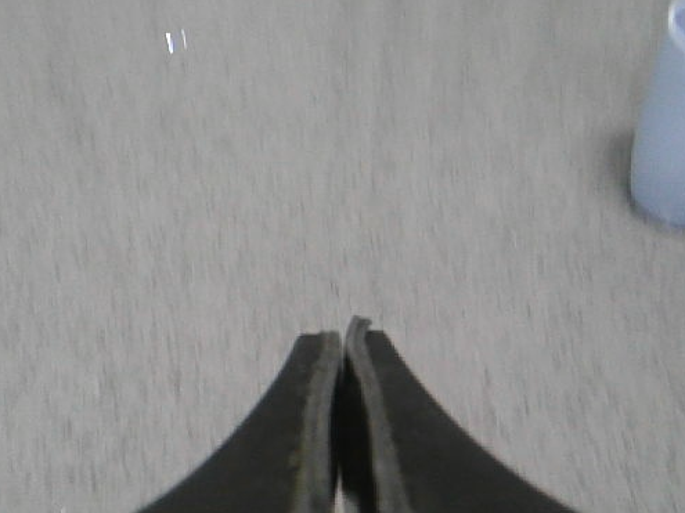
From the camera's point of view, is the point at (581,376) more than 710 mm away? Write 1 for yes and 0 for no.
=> 0
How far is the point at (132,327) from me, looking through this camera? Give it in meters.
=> That's 0.330 m.
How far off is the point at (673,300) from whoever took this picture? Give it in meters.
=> 0.346 m.
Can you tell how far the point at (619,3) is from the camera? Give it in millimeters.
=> It's about 560 mm away.
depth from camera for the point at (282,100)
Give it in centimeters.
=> The camera is 46.3 cm from the point at (282,100).
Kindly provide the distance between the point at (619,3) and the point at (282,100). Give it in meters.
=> My estimate is 0.307 m.
